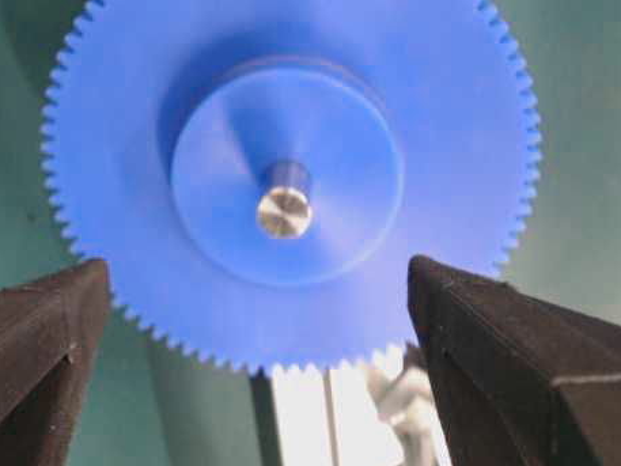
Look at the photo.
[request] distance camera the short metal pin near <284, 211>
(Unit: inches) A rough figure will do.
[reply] It's about 8 inches away.
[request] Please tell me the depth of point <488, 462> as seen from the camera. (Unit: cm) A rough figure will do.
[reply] It's roughly 13 centimetres from the lens.
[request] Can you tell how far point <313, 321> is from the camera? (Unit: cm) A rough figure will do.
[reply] 24 centimetres from the camera.
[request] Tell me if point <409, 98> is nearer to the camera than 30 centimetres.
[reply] Yep
